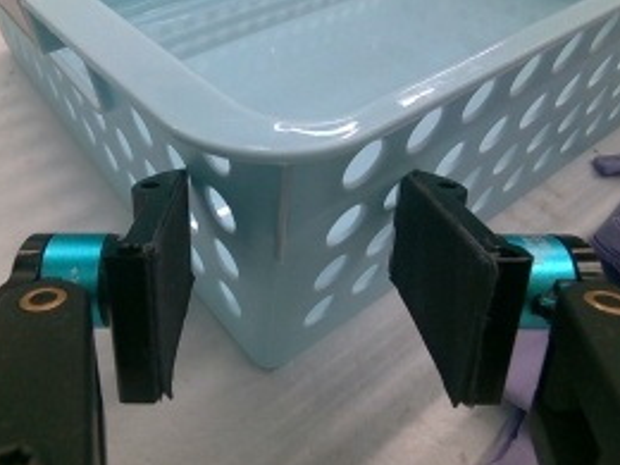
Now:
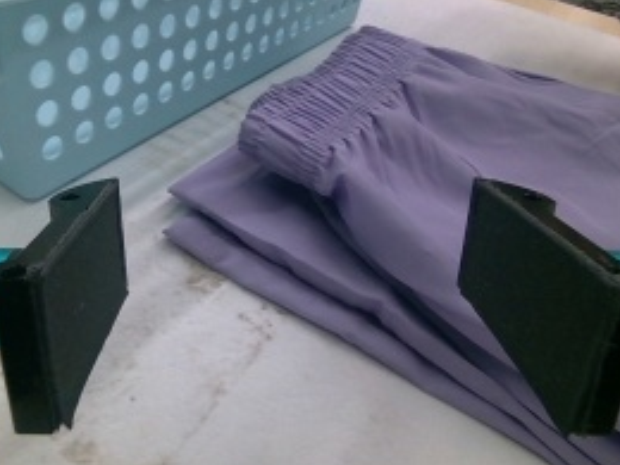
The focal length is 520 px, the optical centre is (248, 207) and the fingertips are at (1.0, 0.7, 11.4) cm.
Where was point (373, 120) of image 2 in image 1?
out of view
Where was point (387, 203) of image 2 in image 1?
out of view
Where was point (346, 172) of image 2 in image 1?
out of view
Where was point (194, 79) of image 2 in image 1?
[519, 176]
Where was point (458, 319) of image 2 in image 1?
out of view
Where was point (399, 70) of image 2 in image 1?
out of view
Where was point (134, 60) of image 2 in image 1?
[469, 169]
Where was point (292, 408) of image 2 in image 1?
out of view
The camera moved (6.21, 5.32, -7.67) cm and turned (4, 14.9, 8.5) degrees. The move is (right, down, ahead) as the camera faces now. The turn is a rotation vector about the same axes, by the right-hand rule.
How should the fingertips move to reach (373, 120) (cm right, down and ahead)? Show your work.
Same point in image 1: out of view, so can't triangulate
Estimated depth ≈ 21.8 cm
Right of the camera = (x - centre x) * depth / focal length = (373 - 248) * 21.8 / 520 = 5.2 cm
Down from the camera = (y - centre y) * depth / focal length = (120 - 207) * 21.8 / 520 = -3.6 cm
Offset = (right, down, depth) - fingertips = (5.2, -3.6, 21.8) - (1.0, 0.7, 11.4) = (4.2, -4.3, 10.4) cm
Would the fingertips close on that exact spot? no
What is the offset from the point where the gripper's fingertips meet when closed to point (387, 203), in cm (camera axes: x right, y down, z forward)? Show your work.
Same point in image 1: out of view, so can't triangulate
Estimated depth ≈ 17.6 cm
Right of the camera = (x - centre x) * depth / focal length = (387 - 248) * 17.6 / 520 = 4.7 cm
Down from the camera = (y - centre y) * depth / focal length = (203 - 207) * 17.6 / 520 = -0.1 cm
Offset = (right, down, depth) - fingertips = (4.7, -0.1, 17.6) - (1.0, 0.7, 11.4) = (3.7, -0.8, 6.2) cm
Would the fingertips close on that exact spot? no
